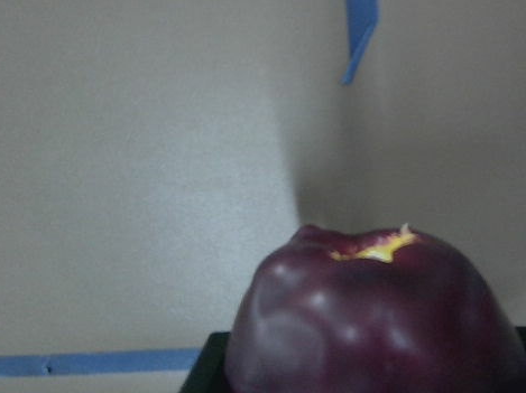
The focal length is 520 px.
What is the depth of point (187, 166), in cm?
17.9
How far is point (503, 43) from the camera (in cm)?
15.8
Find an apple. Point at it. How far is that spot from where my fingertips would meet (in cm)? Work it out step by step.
Where the fingertips would meet: pixel (369, 349), depth ≈ 16.0 cm
Apple: pixel (377, 328), depth ≈ 14.0 cm
Forward = object depth − fingertip depth = 14.0 − 16.0 = -2.0 cm
Right of the fingertips ≈ 0.1 cm
Down from the fingertips ≈ -1.3 cm
Straight-line distance = √(forward² + right² + down²) = √((-2.0)² + 0.1² + (-1.3)²) = 2.4 cm
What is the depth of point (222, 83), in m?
0.17
